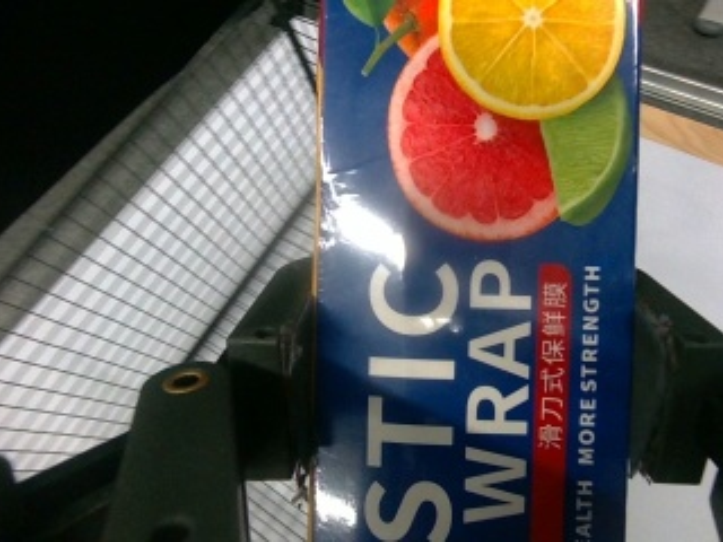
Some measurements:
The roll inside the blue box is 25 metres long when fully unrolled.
**Question:** Compute the depth of the plastic wrap box located at [477, 281] in camera coordinates. (Unit: meters) Number only.
**Answer:** 0.077

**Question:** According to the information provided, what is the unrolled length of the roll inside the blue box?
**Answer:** 25 metres

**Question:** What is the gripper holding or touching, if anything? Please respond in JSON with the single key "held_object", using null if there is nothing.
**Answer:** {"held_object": "blue plastic wrap box"}

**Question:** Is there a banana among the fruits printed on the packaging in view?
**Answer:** No, no banana is visible among the printed fruits.

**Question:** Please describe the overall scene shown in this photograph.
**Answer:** A dark two-jawed gripper is positioned around a blue box of plastic wrap decorated with pictures of citrus fruit and bearing English and Chinese text. A black wire grid or basket with a pale striped surface behind it appears to the left, and a white surface is visible to the right. The upper left corner of the view is very dark.

